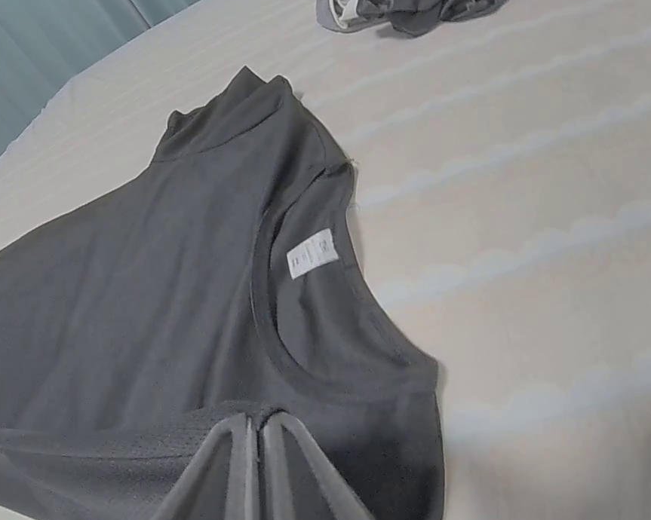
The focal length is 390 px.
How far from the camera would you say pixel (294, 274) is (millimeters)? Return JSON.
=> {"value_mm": 242}
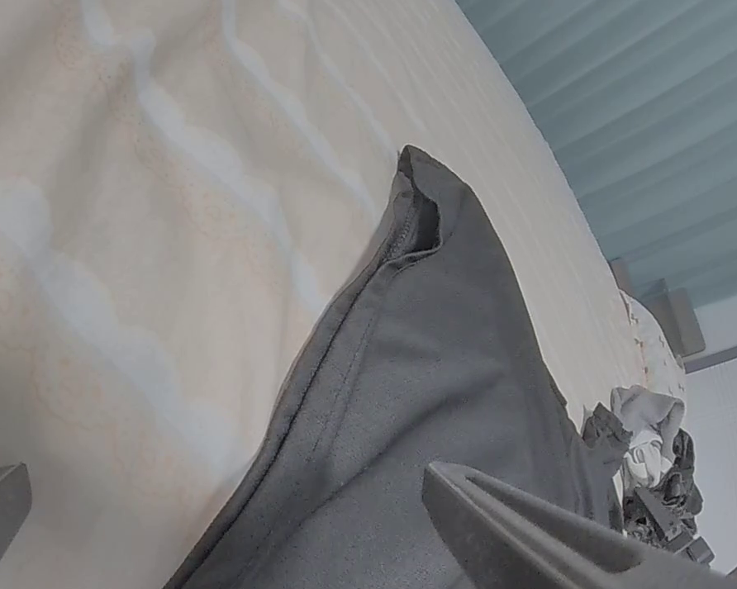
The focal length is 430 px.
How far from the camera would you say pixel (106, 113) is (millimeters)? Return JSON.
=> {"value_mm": 114}
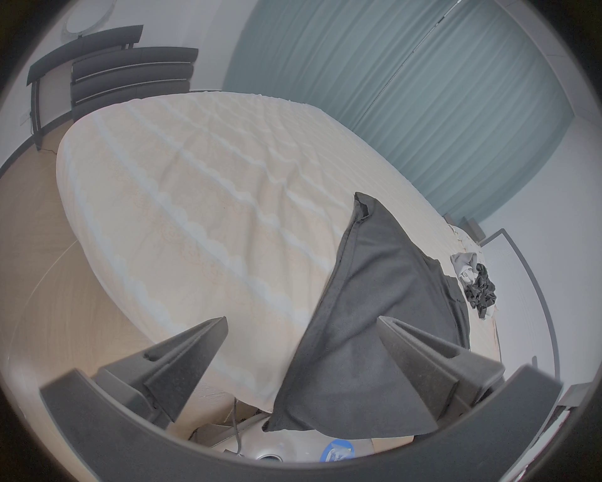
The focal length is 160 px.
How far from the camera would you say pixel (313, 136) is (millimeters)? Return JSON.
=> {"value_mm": 495}
